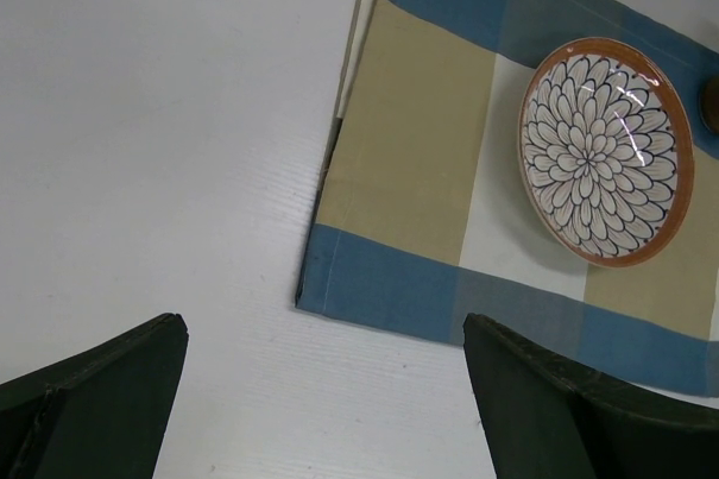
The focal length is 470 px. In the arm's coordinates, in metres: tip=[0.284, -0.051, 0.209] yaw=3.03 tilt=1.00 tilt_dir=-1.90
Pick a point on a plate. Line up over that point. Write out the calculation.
Plate: at (604, 134)
Spot straight below the gripper: (248, 315)
Gap right in the image ≈ 0.333 m
Gap up in the image ≈ 0.169 m
Image right, in the arm's axes = (cos(yaw), sin(yaw)) = (cos(3.03), sin(3.03)) = (-0.994, 0.111)
Image up, in the arm's axes = (-sin(yaw), cos(yaw)) = (-0.111, -0.994)
Move = gap right * image right + gap up * image up = 0.333 * (-0.994, 0.111) + 0.169 * (-0.111, -0.994) = (-0.350, -0.131) m
Goal = tip + move = (0.284, -0.051) + (-0.350, -0.131) = (-0.066, -0.182) m
Length of the move = sqrt((-0.350)^2 + (-0.131)^2) = 0.374 m
Lined up to begin with (within 0.02 m)? 0.374 >= 0.02, so no
